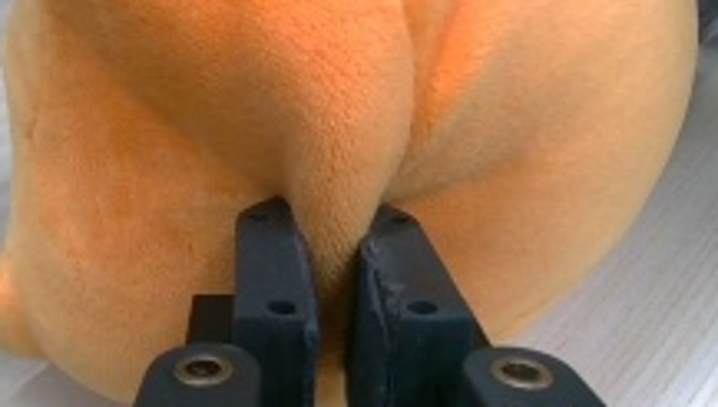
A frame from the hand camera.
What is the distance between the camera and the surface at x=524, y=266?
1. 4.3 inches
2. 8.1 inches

1. 4.3 inches

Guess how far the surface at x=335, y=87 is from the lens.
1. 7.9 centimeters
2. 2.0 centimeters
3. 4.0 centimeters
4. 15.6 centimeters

1. 7.9 centimeters

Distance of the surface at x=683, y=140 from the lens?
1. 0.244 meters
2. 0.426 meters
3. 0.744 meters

1. 0.244 meters

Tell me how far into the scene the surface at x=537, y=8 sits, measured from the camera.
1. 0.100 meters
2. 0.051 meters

1. 0.100 meters

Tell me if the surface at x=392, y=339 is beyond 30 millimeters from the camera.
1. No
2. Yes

2. Yes

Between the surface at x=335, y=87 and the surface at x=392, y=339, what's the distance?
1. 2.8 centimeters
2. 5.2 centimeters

1. 2.8 centimeters

